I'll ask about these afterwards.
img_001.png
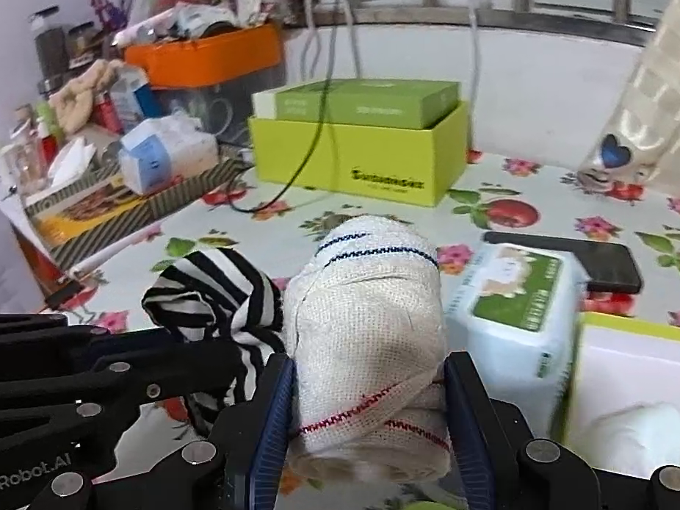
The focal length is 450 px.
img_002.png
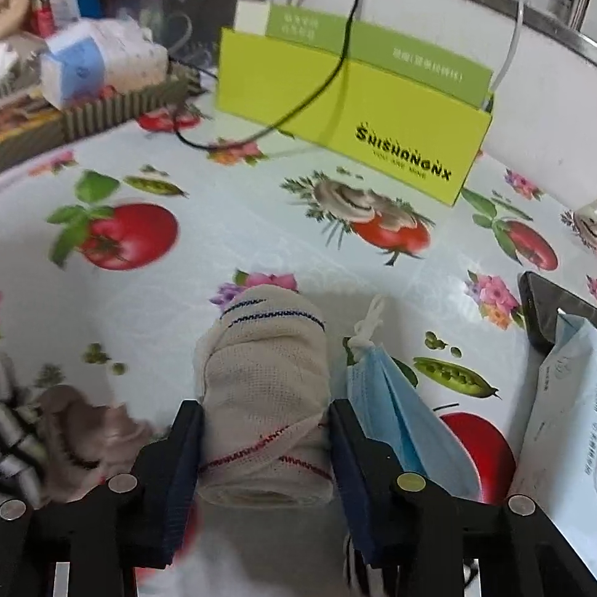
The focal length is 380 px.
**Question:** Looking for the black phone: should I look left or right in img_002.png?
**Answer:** Right

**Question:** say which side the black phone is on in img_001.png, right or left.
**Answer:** Right

